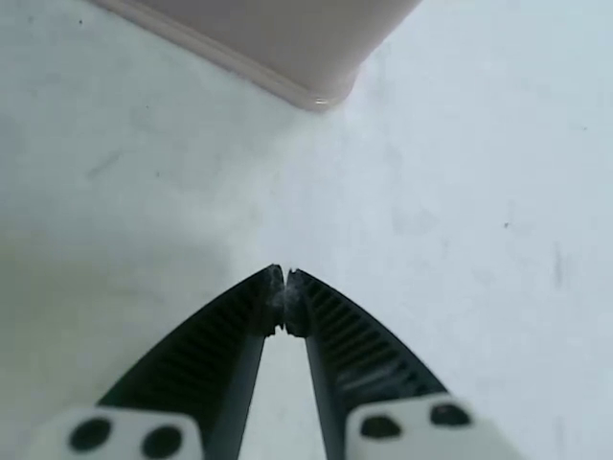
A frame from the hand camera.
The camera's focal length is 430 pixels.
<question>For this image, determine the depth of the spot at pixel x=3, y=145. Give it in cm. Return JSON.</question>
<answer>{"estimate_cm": 14.2}</answer>
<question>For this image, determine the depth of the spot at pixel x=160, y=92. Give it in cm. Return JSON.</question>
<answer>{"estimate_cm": 16.2}</answer>
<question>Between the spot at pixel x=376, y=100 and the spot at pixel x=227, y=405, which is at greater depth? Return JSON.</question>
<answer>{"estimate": "spot at pixel x=376, y=100"}</answer>
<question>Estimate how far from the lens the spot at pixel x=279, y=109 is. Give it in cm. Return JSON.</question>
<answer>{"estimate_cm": 17.6}</answer>
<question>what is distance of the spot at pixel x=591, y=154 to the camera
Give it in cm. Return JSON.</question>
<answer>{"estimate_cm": 22.7}</answer>
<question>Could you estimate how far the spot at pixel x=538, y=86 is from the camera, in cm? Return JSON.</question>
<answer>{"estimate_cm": 22.6}</answer>
